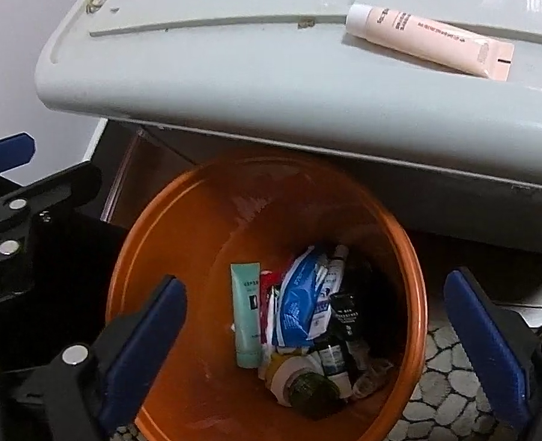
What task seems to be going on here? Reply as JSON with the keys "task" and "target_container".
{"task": "putting tubes and other small items into a container or taking them out", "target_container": "round orange bin"}
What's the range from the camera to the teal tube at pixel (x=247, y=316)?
15.4 inches
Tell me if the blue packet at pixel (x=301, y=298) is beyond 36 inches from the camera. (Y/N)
N
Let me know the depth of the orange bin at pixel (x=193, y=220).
12.7 inches
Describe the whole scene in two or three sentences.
A gripper's dark fingers frame a view looking down into a round orange container holding tubes, packets and small bottles. Above it is a pale ledge with a light pink tube lying on top. Part of a floor covering with a grey stone-like pattern shows at the lower right.
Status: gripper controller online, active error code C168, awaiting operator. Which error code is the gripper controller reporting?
The gripper controller is reporting error code C168.
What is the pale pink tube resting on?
The pale pink tube is resting on a pale, white-grey surface with a rounded edge.
